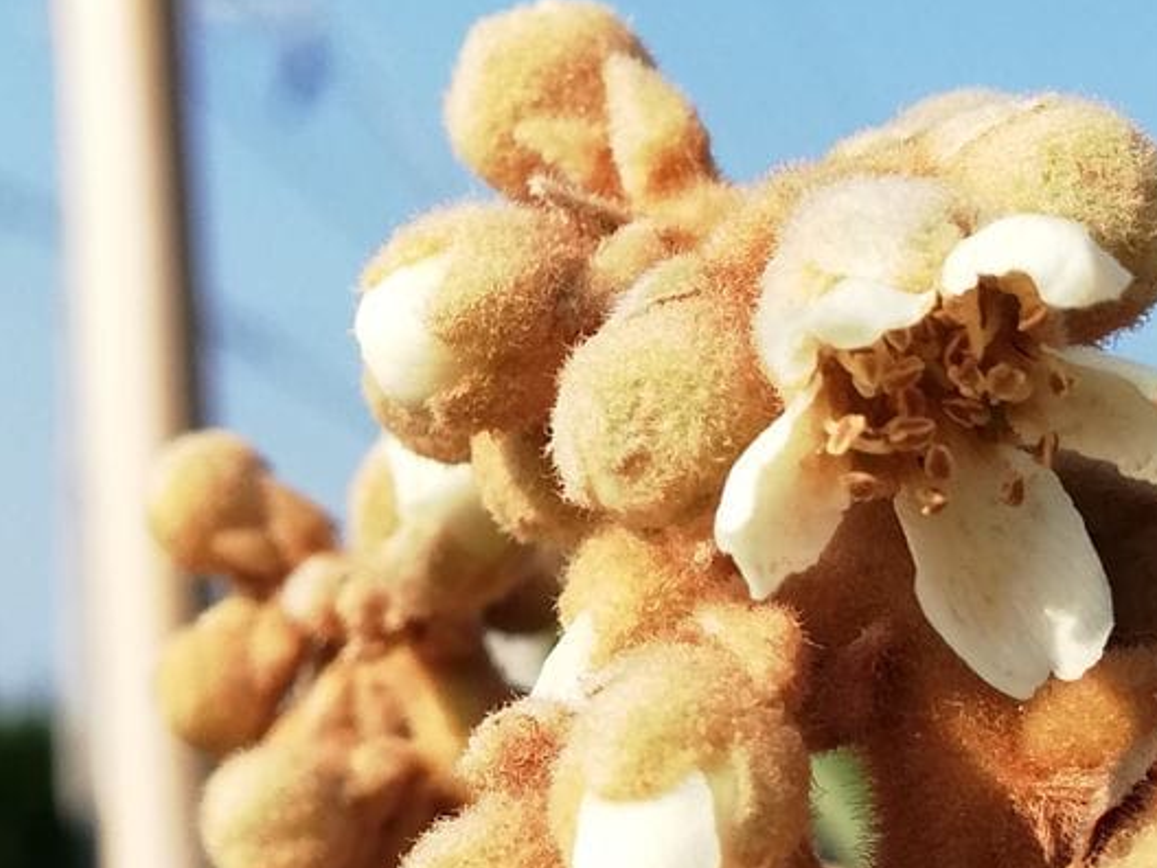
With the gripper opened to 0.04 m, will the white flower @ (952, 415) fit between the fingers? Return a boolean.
true
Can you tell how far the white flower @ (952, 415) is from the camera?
0.13 m
